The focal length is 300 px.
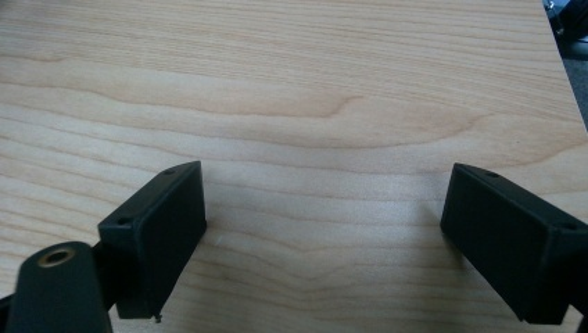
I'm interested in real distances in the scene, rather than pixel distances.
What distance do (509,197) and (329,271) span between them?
74 mm

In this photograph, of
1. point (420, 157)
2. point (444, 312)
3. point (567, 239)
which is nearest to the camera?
point (567, 239)

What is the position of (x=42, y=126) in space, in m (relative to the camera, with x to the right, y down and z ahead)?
(-0.131, -0.020, 0.156)

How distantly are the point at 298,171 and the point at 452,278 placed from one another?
3.14 inches

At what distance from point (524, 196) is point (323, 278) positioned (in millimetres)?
78

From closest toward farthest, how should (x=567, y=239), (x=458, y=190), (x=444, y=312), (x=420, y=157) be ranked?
(x=567, y=239) < (x=458, y=190) < (x=444, y=312) < (x=420, y=157)

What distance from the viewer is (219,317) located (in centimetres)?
12.0

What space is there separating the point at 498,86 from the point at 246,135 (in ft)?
0.45

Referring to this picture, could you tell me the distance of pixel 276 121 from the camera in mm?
154

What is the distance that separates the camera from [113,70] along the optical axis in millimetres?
170

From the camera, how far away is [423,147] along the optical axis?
0.15m

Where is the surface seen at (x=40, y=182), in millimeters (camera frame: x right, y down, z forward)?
(-121, 8, 144)

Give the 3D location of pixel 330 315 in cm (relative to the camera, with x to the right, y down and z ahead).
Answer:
(1.5, 5.9, 11.9)

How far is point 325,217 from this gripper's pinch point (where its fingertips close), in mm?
28

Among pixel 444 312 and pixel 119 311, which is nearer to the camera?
pixel 119 311

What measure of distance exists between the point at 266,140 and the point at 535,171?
0.426ft

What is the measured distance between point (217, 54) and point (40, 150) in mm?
103

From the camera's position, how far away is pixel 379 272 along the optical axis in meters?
0.12

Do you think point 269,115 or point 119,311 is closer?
point 119,311

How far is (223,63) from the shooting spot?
170 millimetres

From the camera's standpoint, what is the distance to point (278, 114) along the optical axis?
156 mm

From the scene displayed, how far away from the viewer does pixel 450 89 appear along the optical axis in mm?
162

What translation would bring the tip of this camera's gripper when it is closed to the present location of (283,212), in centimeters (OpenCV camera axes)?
(-1.3, 1.4, 2.3)

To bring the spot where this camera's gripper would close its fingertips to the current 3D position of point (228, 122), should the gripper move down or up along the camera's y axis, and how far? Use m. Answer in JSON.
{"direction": "up", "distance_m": 0.029}

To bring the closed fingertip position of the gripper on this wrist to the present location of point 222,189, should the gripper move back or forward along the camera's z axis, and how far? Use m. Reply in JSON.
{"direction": "forward", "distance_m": 0.028}

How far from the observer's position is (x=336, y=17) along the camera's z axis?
184mm
